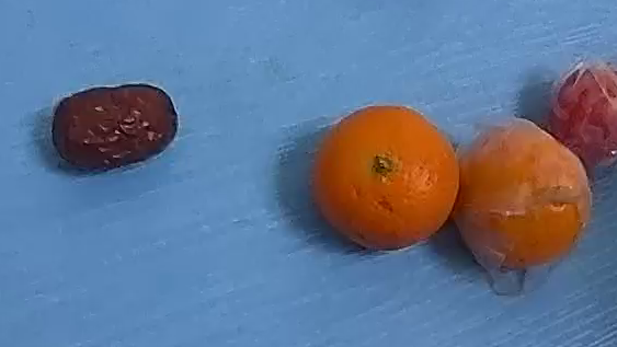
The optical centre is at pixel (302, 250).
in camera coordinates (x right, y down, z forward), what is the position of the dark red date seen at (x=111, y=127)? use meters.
(-0.041, -0.026, 0.200)
